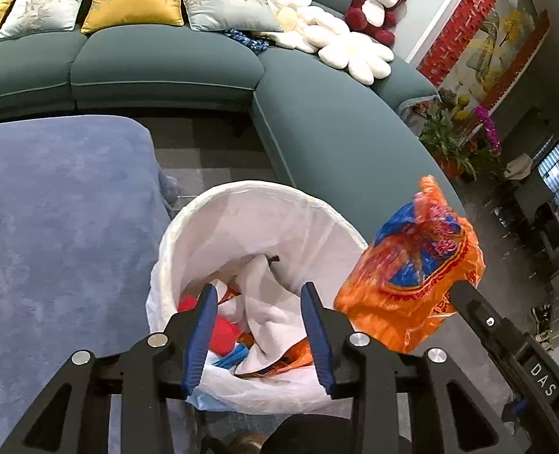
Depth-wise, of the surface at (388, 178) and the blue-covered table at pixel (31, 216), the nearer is the blue-covered table at pixel (31, 216).
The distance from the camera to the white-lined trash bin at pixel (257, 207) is 330 mm.
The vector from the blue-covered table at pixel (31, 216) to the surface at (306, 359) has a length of 407 mm.
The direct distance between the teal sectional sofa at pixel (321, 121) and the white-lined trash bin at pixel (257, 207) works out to 545 mm.
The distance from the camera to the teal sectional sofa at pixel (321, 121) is 759 mm.
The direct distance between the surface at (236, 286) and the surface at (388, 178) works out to 559 mm.
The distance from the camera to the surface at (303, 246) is 374 mm.
